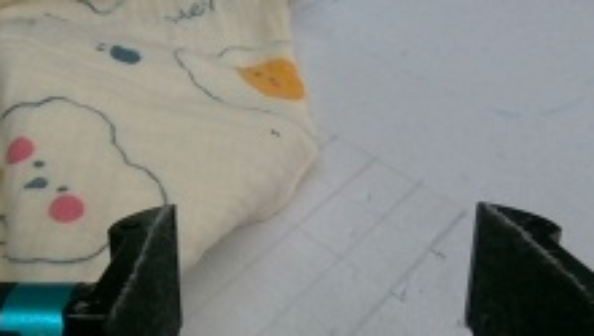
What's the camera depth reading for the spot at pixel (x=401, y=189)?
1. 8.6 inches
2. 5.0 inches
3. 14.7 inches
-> 1
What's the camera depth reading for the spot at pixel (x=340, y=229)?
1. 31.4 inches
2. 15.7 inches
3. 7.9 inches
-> 3
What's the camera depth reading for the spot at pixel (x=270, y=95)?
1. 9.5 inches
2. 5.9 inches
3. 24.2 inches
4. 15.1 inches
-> 1
